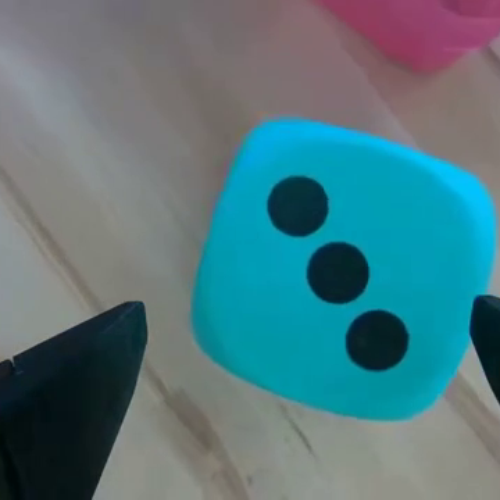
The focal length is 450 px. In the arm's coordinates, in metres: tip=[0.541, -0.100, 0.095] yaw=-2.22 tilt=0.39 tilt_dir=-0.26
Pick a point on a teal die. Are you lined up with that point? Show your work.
Teal die: at (340, 327)
Spot straight below the gripper: (323, 312)
Gap right in the image ≈ 0.005 m
Gap up in the image ≈ -0.004 m
Image right, in the arm's axes = (cos(yaw), sin(yaw)) = (cos(-2.22), sin(-2.22)) = (-0.605, -0.797)
Image up, in the arm's axes = (-sin(yaw), cos(yaw)) = (0.797, -0.605)
Move = gap right × image right + gap up × image up = 0.005 × (-0.605, -0.797) + (-0.004) × (0.797, -0.605) = (-0.006, -0.002) m
New position = tip + move = (0.541, -0.100) + (-0.006, -0.002) = (0.535, -0.102) m
Distance to move = √((-0.006)² + (-0.002)²) = 0.006 m
Lined up (within 0.02 m)? 0.006 < 0.02, so yes
